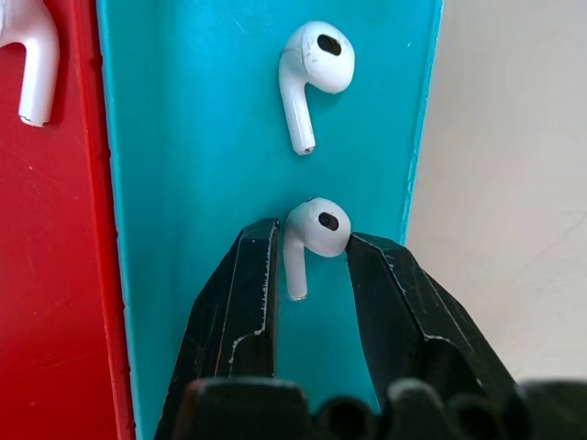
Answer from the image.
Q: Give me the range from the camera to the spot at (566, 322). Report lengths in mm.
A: about 149mm
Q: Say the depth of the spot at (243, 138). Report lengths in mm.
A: about 95mm
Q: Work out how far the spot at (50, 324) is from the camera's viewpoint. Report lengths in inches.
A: about 4.0in
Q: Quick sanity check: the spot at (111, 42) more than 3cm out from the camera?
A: yes
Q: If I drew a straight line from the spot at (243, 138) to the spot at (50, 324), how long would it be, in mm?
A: about 75mm
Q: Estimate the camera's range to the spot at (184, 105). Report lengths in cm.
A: about 8.8cm
